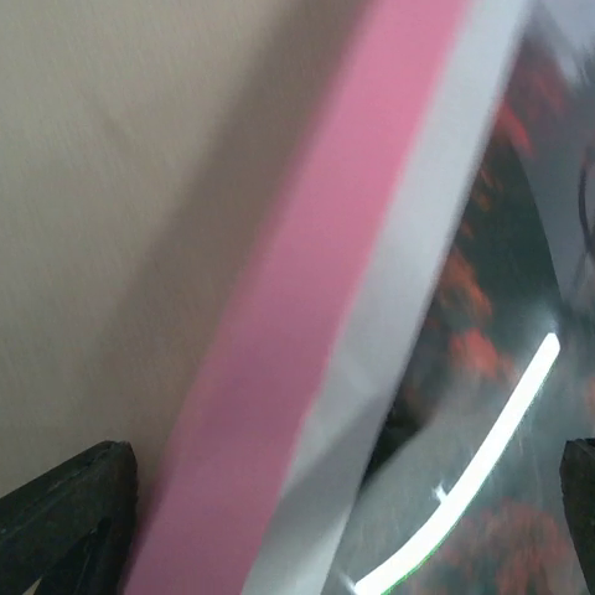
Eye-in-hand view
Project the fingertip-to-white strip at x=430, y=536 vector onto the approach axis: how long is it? Roughly 0.016 m.
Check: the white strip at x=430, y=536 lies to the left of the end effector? No.
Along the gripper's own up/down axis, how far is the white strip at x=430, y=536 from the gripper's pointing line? Down: 0.038 m.
